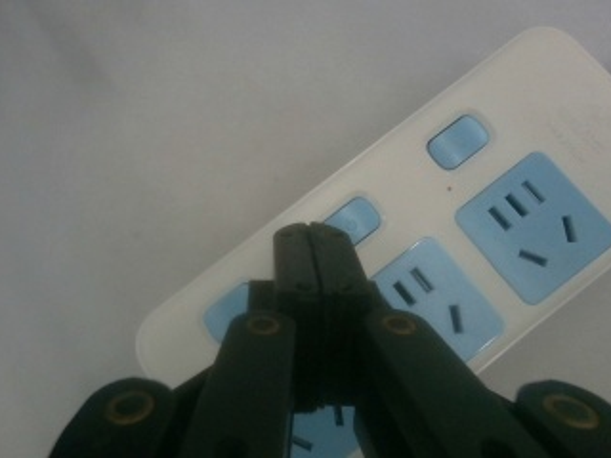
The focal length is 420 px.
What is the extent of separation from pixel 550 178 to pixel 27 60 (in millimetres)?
199

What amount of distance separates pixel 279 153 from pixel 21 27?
0.123m

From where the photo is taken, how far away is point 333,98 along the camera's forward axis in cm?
16.3

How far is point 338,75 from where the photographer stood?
16.4 centimetres

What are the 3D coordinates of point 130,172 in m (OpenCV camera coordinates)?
(-0.069, -0.022, 0.157)

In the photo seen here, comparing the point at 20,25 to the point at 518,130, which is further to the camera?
the point at 20,25

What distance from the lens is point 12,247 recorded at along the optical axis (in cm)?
15.3

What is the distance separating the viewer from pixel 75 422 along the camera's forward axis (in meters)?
0.050

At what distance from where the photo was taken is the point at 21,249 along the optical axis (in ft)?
0.500

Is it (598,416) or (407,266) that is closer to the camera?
(598,416)

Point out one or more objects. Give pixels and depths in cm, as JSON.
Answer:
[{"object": "strip", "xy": [535, 123], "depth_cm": 13.1}]

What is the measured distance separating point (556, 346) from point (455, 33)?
122 millimetres

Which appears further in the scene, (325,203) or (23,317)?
(23,317)

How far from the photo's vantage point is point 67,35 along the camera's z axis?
0.164 metres

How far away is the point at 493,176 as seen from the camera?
12.8 cm

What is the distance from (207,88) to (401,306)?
0.362ft

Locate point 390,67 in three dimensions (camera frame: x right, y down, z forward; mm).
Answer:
(33, -63, 165)

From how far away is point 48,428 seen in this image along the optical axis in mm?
144
